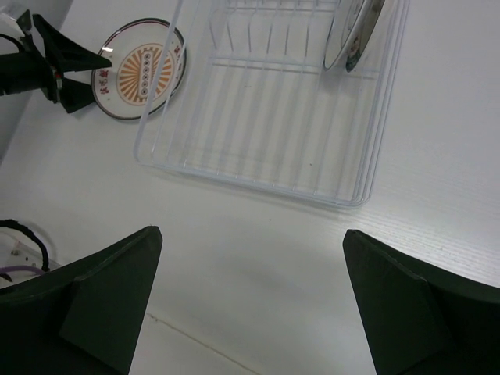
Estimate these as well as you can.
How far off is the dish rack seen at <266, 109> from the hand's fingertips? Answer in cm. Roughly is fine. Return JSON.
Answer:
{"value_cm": 37}
